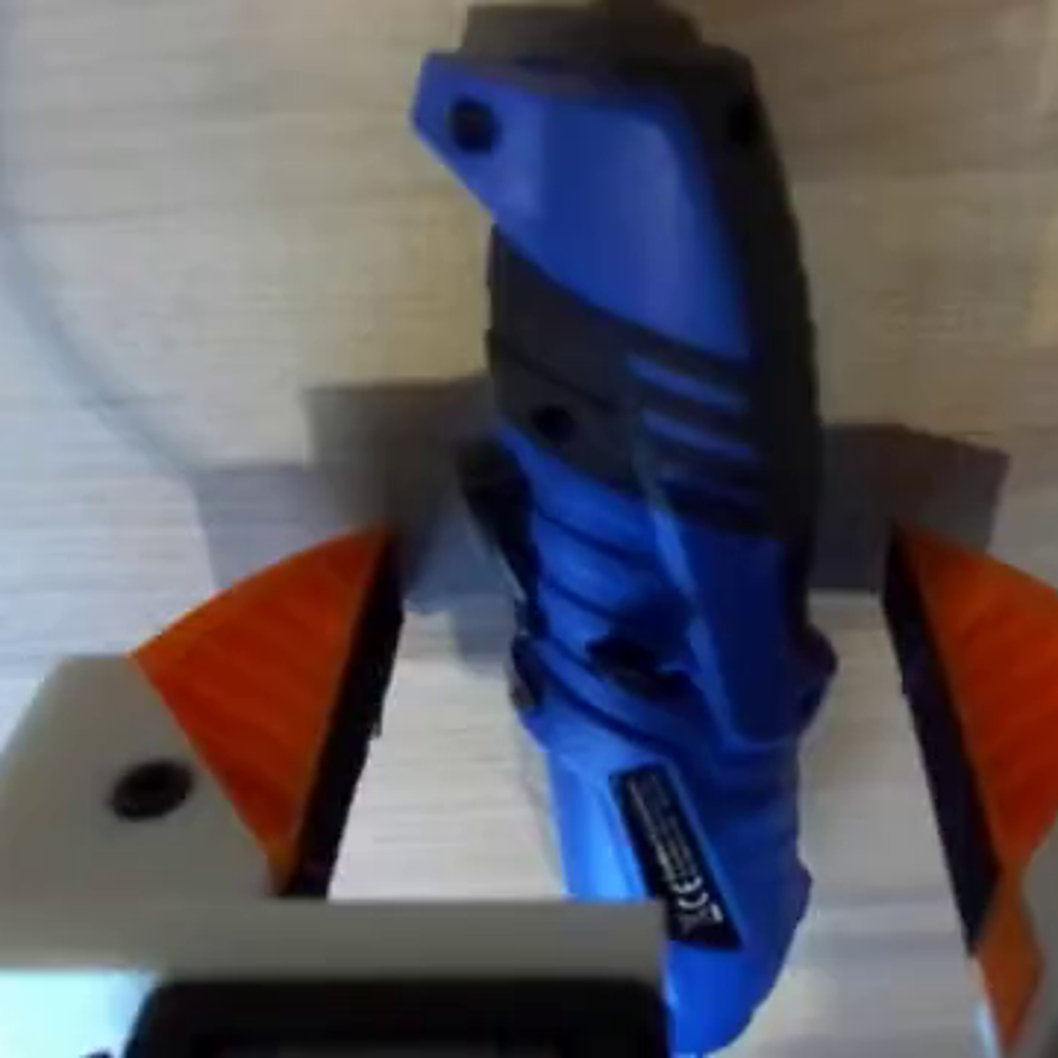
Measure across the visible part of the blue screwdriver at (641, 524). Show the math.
Actual size ~ 5.1 cm
Edge pixels: (493, 545), (819, 500)
Size in the image = sqrt((819 - 493)**2 + (545 - 500)**2) = 329 px
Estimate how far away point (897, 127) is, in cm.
16.4
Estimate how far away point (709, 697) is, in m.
0.171
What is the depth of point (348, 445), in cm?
18.9
